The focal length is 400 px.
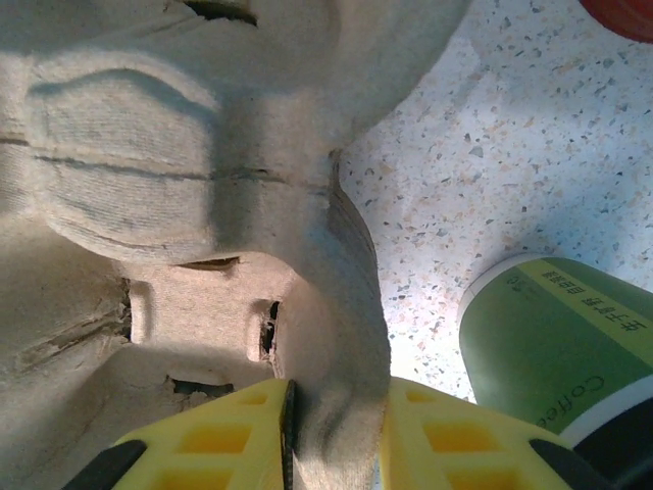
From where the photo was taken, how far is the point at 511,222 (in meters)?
0.167

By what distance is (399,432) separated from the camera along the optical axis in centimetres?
6.5

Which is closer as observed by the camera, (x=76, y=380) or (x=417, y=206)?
(x=76, y=380)

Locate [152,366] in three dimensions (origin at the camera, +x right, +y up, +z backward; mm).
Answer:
(-57, -38, -129)

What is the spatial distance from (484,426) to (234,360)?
0.083m

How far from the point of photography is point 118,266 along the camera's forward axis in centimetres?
11.9

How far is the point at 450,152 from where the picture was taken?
15.9 cm

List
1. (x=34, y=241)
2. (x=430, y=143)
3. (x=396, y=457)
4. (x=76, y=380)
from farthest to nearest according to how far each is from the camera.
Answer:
(x=430, y=143), (x=76, y=380), (x=34, y=241), (x=396, y=457)

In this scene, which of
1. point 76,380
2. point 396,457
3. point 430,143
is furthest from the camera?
point 430,143

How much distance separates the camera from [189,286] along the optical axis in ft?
0.398

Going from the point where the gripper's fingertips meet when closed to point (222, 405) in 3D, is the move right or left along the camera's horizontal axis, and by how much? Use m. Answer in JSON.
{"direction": "left", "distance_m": 0.021}

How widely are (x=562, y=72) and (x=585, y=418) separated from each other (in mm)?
125

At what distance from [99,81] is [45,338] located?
7.4cm

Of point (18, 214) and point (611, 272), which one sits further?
point (611, 272)

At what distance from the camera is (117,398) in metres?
0.130

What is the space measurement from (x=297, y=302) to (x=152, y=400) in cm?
6.4

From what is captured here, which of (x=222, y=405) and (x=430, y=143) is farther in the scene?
(x=430, y=143)

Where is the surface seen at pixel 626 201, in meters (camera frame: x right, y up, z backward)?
(0.123, 0.020, -0.163)

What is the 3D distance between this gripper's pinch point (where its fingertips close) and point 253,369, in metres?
0.044

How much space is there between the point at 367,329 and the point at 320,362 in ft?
0.049

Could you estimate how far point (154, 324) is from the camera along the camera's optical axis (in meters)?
0.125

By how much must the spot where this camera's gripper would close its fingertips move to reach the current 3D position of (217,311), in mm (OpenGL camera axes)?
(-35, 15, -31)

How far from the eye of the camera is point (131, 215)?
7.4 centimetres

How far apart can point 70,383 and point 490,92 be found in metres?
0.173

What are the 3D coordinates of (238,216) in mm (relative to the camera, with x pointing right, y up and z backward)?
(-17, 6, -77)

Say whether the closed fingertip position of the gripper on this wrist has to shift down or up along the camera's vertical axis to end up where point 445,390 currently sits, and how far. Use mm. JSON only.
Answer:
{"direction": "down", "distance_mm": 35}

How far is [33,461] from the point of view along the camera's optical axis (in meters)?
0.109
